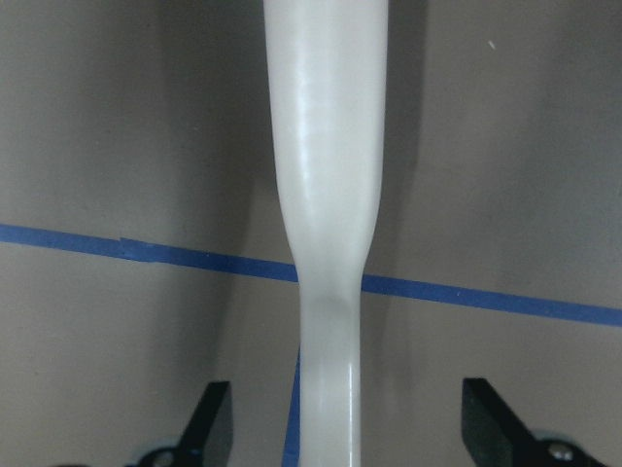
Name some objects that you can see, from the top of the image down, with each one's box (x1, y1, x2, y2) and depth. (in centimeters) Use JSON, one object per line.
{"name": "white plastic bottle", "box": [263, 0, 388, 467], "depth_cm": 13.7}
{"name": "blue tape", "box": [0, 224, 622, 327], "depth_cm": 22.5}
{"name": "blue tape", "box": [282, 353, 300, 467], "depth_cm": 26.8}

